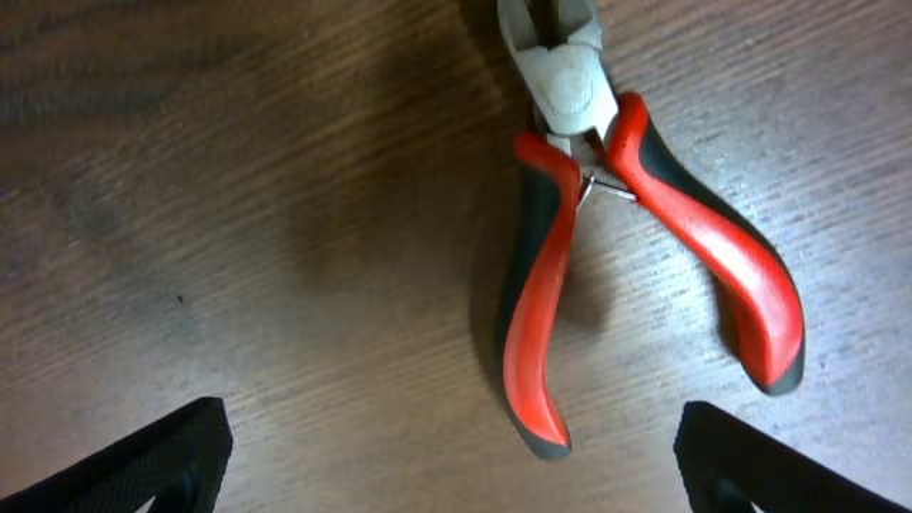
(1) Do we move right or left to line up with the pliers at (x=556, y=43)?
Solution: right
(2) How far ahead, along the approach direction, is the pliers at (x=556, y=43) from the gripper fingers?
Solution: approximately 19 millimetres
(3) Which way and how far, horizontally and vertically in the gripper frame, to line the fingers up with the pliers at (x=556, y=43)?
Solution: 19 millimetres to the right, 71 millimetres up
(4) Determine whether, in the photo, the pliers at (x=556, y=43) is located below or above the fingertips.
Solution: above
